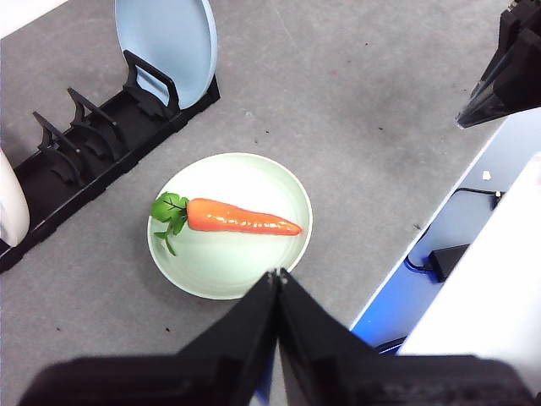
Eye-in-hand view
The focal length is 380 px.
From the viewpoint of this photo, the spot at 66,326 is 43.9 cm away.
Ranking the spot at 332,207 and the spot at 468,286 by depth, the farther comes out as the spot at 332,207.
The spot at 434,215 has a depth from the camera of 48.6 cm.
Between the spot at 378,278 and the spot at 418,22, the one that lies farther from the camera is the spot at 418,22.
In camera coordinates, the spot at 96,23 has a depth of 71.9 cm.
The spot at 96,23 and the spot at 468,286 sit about 75.1 cm from each other.
